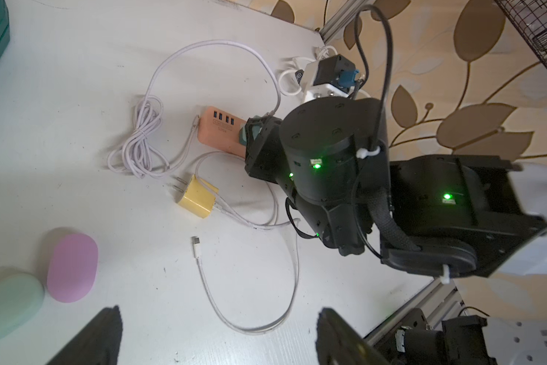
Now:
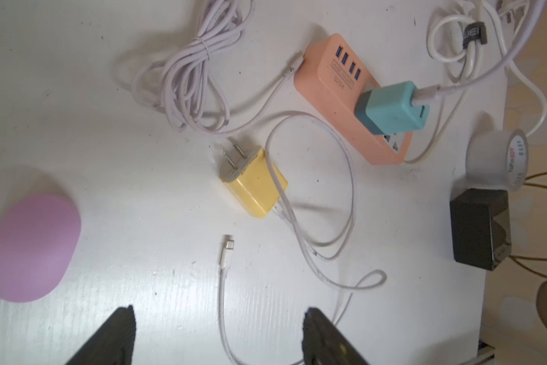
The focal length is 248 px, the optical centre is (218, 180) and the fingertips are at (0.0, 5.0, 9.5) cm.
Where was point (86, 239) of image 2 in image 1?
[102, 262]
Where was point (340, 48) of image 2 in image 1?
[215, 112]
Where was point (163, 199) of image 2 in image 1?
[144, 225]
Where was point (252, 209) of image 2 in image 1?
[201, 213]
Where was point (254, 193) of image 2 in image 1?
[198, 201]
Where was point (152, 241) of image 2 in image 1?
[144, 253]
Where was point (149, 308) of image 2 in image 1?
[154, 300]
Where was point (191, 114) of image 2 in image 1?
[145, 168]
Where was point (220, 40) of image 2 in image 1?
[149, 126]
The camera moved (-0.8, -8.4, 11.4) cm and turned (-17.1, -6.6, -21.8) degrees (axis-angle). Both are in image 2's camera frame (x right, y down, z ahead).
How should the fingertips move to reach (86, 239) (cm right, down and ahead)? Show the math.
In image 1: (102, 262)
Lens distortion: small
Corrected for the turn = (102, 262) rotated by (17.1, 6.6, 21.8) degrees = (130, 145)
Shift in y = 145 - 239 = -94 px
Pixels from centre = 145 - 180 = -35 px
Depth = (focal length · move down - pixels from centre · move ahead) / shift = (248 · (-8.4) - (-35) · 11.4) / (-94) = (-2083.2 - (-399)) / (-94) = -1684.2 / (-94) = 17.9 cm
Right of the camera ≈ -9.5 cm
Down from the camera ≈ 4.0 cm
From the fingertips = (right, down, depth) - fingertips = (-9.5, 4.0, 17.9) - (0.0, 5.0, 9.5) = (-9.5, -1.0, 8.4) cm
Would the fingertips close on that exact spot? no
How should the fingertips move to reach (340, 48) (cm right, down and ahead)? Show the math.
In image 1: (215, 112)
Lens distortion: small, but non-square pixels can throw off triangulation
Depth ≈ 23.3 cm
Right of the camera ≈ 11.5 cm
Down from the camera ≈ -11.6 cm
From the fingertips = (right, down, depth) - fingertips = (11.5, -11.6, 23.3) - (0.0, 5.0, 9.5) = (11.5, -16.6, 13.8) cm
Would the fingertips close on that exact spot? no
